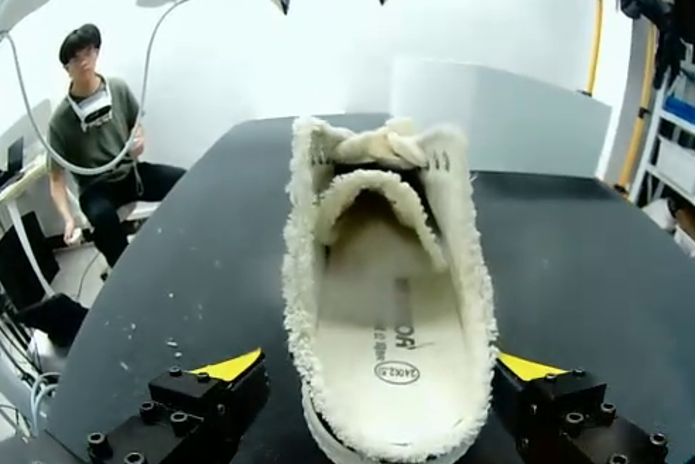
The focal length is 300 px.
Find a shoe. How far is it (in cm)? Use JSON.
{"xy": [386, 283], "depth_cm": 14.0}
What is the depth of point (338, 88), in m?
1.373
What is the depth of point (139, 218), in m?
1.466
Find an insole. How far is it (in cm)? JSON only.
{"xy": [389, 348], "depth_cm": 11.6}
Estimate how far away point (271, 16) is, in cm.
106.2
